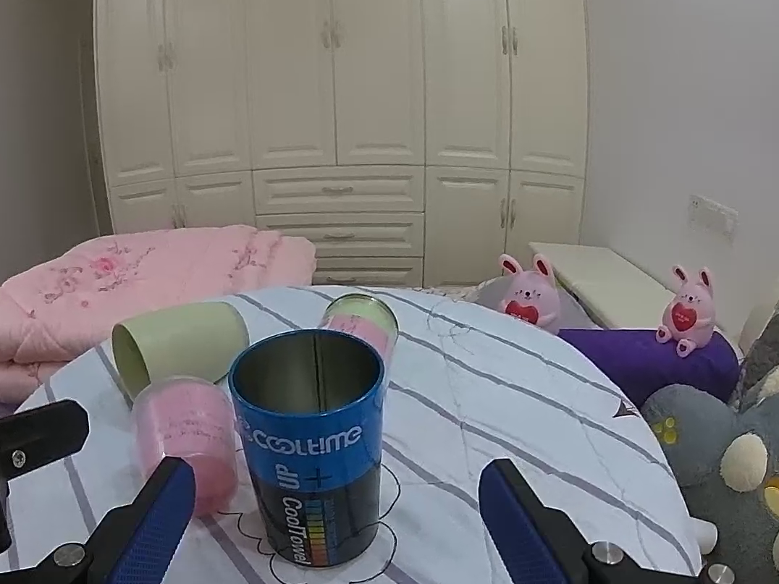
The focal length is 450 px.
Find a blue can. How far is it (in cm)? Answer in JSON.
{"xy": [305, 390], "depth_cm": 22.3}
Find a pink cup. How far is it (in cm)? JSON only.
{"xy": [184, 416], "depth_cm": 24.4}
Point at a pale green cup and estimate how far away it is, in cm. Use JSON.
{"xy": [200, 341], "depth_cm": 34.2}
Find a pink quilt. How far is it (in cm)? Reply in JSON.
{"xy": [59, 308], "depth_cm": 91.5}
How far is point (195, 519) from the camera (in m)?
0.241
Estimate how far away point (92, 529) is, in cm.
22.6
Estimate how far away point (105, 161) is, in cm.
192.1
